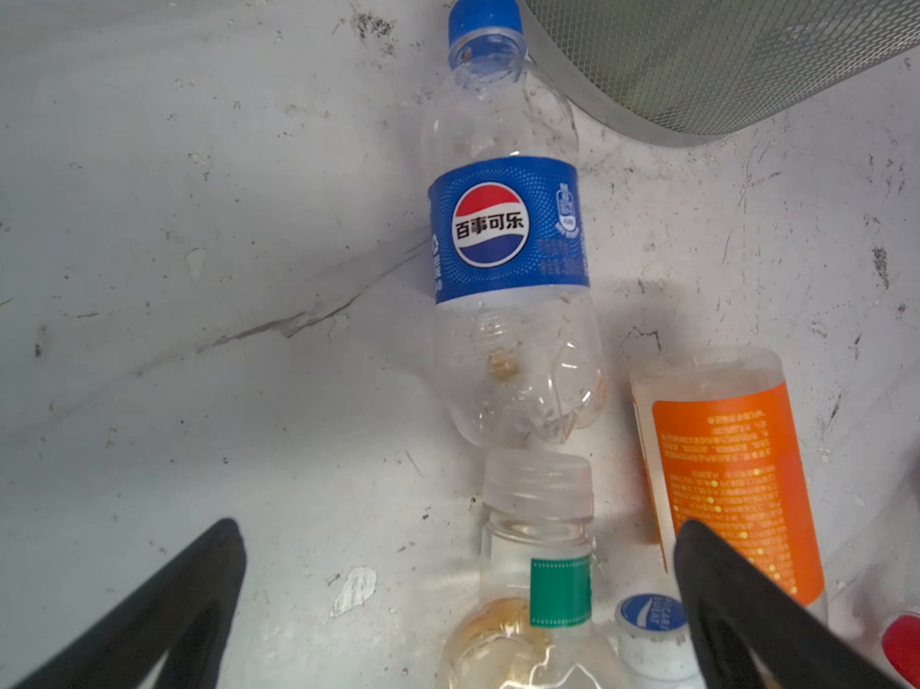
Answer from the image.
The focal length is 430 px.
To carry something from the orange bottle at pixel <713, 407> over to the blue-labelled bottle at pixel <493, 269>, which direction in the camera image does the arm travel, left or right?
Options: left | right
left
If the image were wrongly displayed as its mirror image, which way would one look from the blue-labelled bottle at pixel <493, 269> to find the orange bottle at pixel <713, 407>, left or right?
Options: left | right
left
